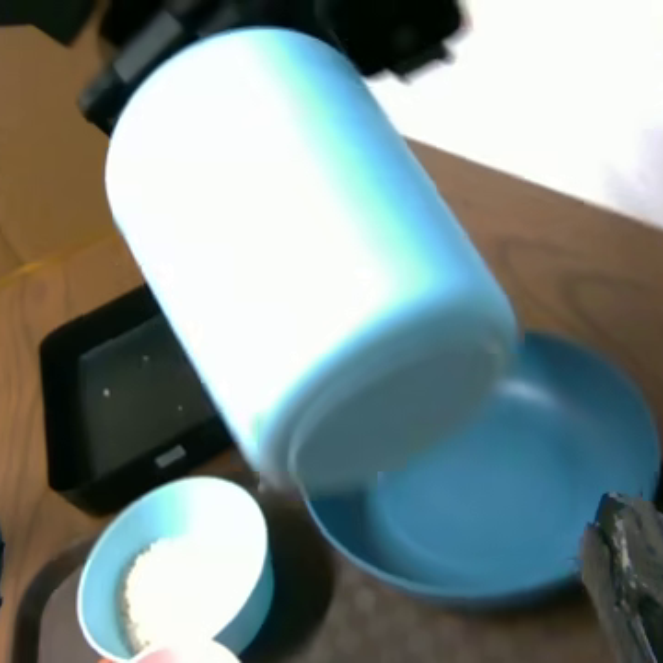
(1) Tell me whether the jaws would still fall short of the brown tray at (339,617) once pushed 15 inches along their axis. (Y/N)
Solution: N
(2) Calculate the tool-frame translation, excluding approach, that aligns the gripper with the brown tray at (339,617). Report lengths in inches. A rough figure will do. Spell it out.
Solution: One inch right, nine inches down
